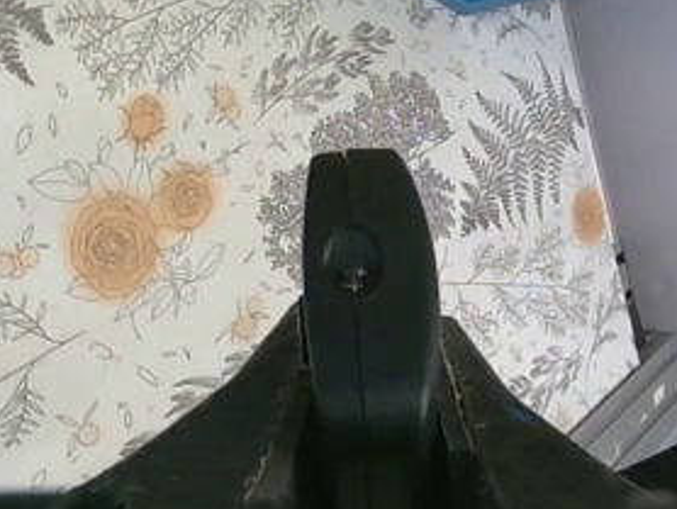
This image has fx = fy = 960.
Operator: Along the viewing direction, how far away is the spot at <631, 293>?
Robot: 72.7 centimetres
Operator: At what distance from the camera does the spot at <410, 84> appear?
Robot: 52.9 centimetres
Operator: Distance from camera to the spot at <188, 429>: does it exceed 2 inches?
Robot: Yep
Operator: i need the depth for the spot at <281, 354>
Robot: 12.1 centimetres
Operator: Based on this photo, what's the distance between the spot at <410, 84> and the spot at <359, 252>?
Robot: 44.4 centimetres
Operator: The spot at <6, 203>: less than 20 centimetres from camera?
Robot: Nope
